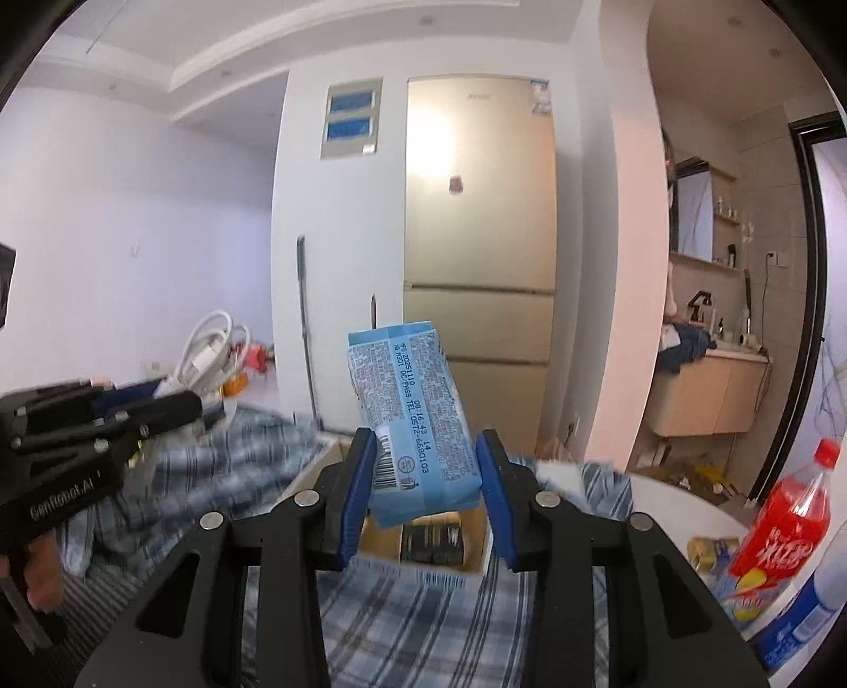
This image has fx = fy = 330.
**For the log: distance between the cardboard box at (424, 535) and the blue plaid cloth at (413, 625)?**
About 9.9 centimeters apart.

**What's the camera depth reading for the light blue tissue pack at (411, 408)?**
Maybe 11.7 centimeters.

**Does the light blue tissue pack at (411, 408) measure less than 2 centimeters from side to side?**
no

